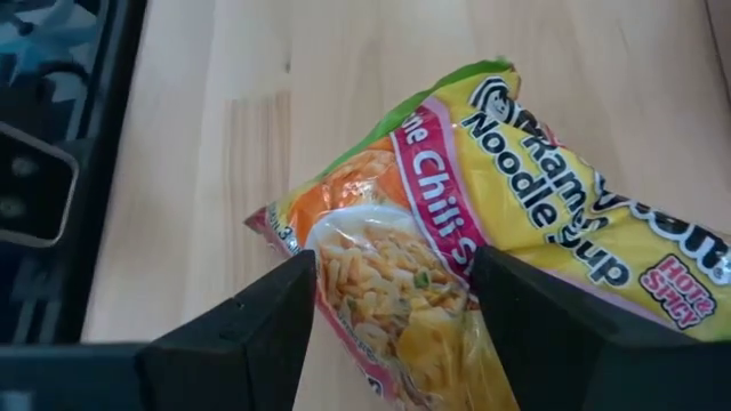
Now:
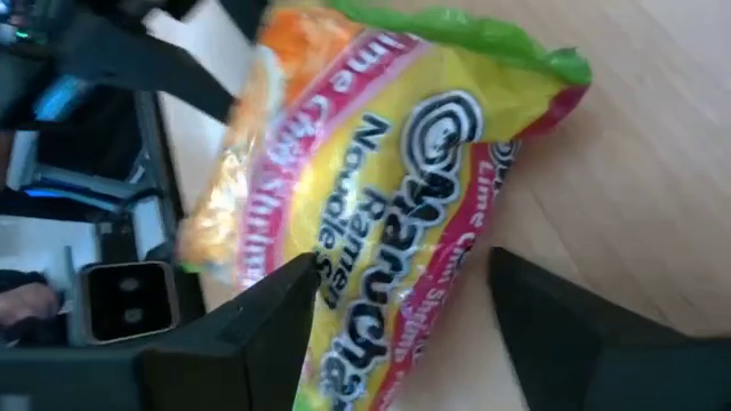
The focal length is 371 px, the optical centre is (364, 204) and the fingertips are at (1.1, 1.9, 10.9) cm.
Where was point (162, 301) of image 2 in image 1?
[58, 207]
